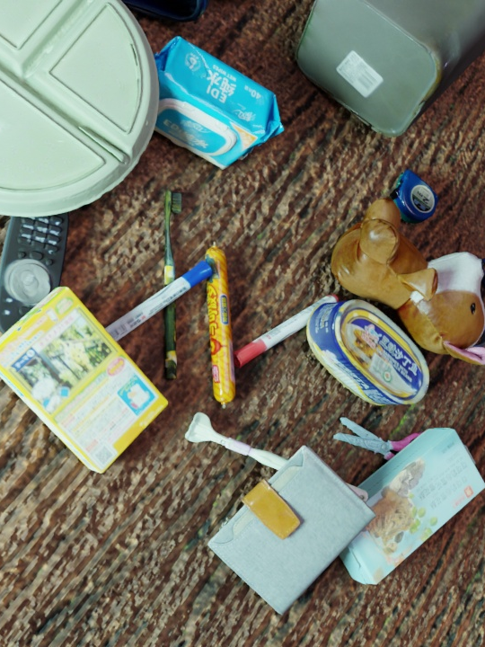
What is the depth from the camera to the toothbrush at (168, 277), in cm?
78.8
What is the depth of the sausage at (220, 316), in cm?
80.3
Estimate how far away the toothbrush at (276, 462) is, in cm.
78.8
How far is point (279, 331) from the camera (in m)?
0.840
